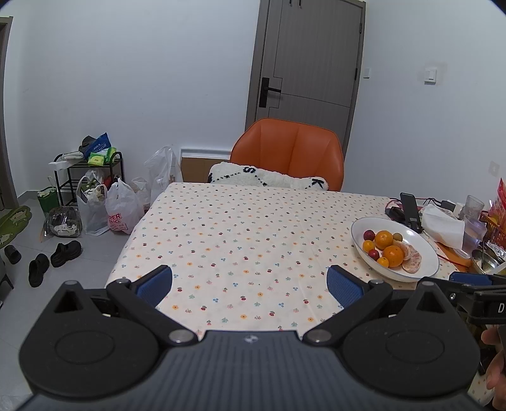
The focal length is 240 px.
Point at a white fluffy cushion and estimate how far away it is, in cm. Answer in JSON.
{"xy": [269, 175], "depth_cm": 90.6}
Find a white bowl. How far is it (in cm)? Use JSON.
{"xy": [421, 240], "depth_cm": 41.7}
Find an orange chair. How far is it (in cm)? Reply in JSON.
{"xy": [291, 149], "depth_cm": 97.1}
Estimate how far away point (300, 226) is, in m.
0.488
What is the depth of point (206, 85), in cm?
153.7
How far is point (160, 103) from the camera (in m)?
1.550
